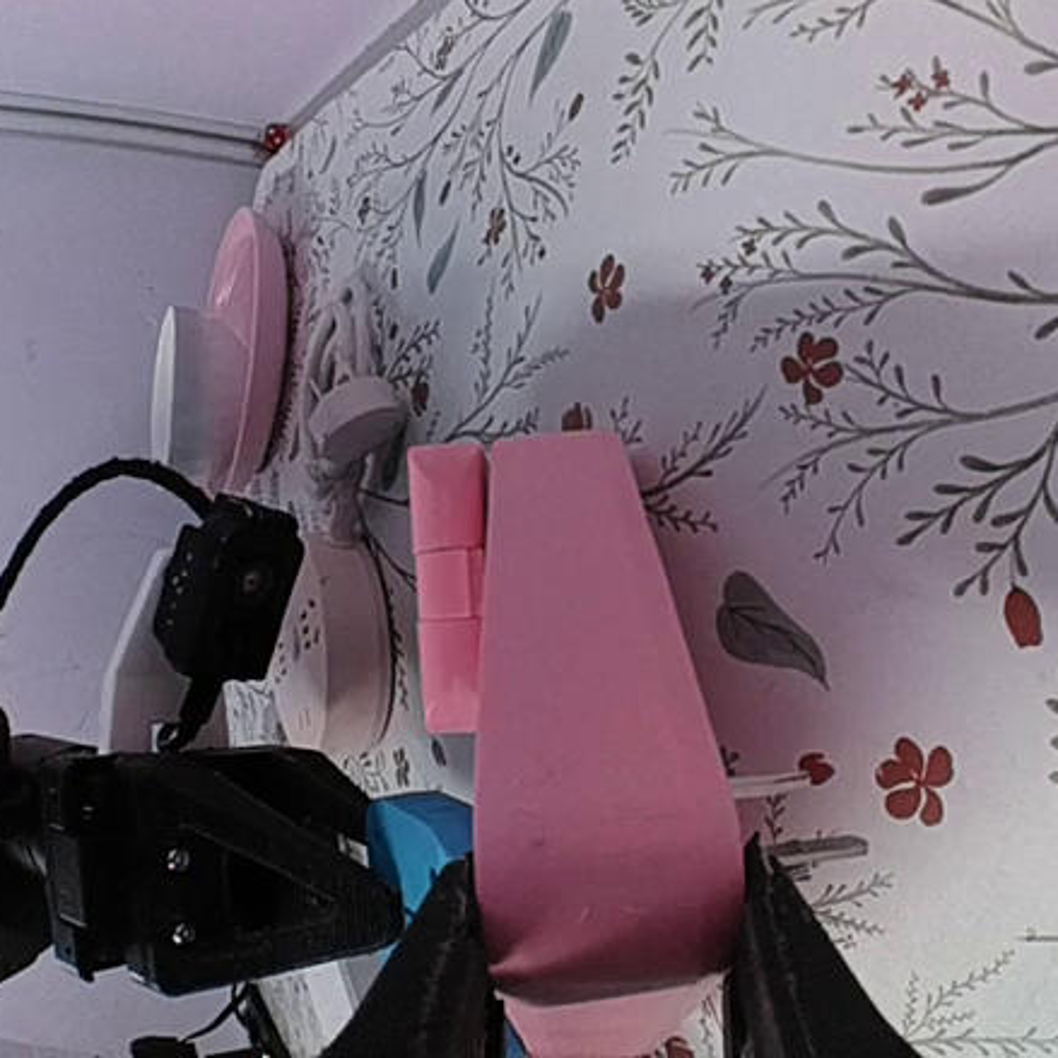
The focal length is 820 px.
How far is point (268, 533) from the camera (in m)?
0.227
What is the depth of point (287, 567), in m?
0.236
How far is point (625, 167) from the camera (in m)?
0.207
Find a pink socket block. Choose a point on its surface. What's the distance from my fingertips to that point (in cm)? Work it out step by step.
Where the fingertips would meet: pixel (615, 896), depth ≈ 9.3 cm
Pink socket block: pixel (608, 823), depth ≈ 8.7 cm
Ahead = object depth - fingertip depth = 8.7 - 9.3 = -0.6 cm
Right of the fingertips ≈ -0.1 cm
Down from the fingertips ≈ -1.3 cm
Total distance = sqrt(ahead^2 + right^2 + down^2) = sqrt((-0.6)^2 + (-0.1)^2 + (-1.3)^2) = 1.4 cm
